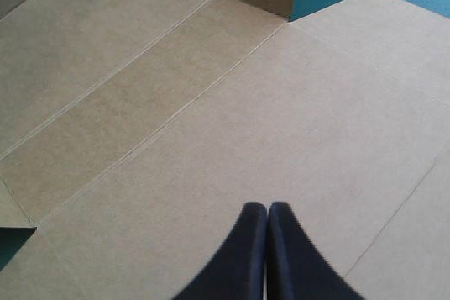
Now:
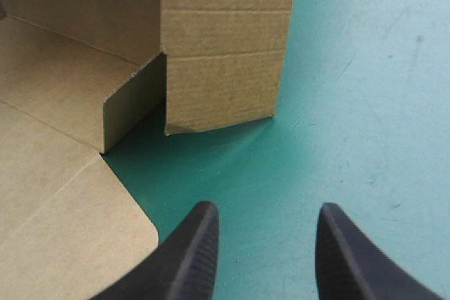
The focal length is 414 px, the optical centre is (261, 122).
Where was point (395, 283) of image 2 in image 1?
on the gripper
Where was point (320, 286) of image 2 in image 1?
on the gripper
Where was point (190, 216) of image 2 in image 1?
on the gripper
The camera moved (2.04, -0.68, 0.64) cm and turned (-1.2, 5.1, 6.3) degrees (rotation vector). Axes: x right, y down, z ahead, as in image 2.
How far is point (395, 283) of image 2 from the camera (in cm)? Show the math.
Same point in image 1: it moves with the camera, so can't triangulate
Depth ≈ 7.9 cm
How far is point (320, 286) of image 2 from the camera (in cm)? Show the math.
Same point in image 1: it moves with the camera, so can't triangulate
Depth ≈ 11.3 cm
